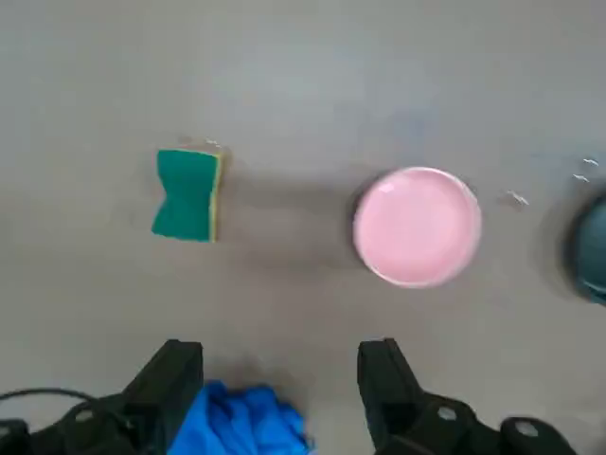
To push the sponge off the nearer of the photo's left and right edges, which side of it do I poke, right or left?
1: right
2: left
1

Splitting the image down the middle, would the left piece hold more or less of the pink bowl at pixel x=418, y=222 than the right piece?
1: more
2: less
2

